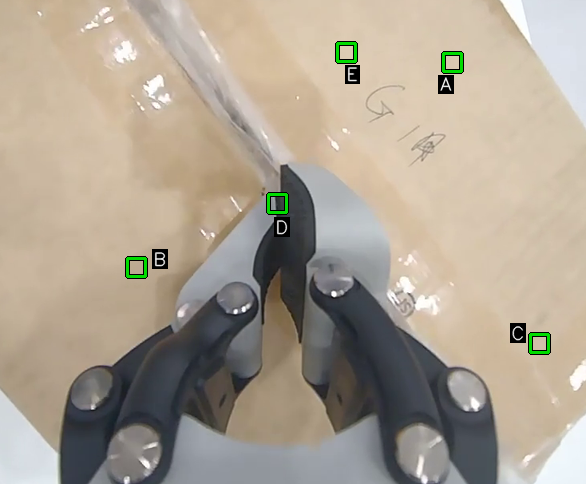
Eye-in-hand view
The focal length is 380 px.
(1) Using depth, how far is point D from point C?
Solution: 4.7 inches
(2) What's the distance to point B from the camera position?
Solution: 5.4 inches
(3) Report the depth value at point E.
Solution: 5.4 inches
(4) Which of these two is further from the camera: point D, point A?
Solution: point A
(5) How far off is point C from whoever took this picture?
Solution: 6.2 inches
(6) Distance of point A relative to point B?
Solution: 5.5 inches
